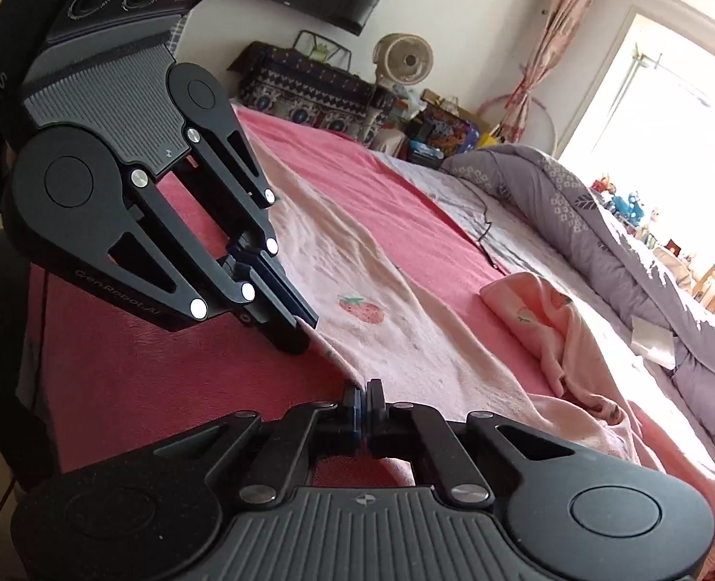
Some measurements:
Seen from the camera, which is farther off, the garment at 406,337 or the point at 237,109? point at 237,109
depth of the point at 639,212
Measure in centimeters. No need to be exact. 225
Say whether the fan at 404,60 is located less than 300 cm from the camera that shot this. Yes
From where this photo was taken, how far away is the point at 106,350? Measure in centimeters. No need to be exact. 13
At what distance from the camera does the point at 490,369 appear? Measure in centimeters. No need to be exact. 24
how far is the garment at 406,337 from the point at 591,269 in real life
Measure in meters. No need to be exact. 0.88
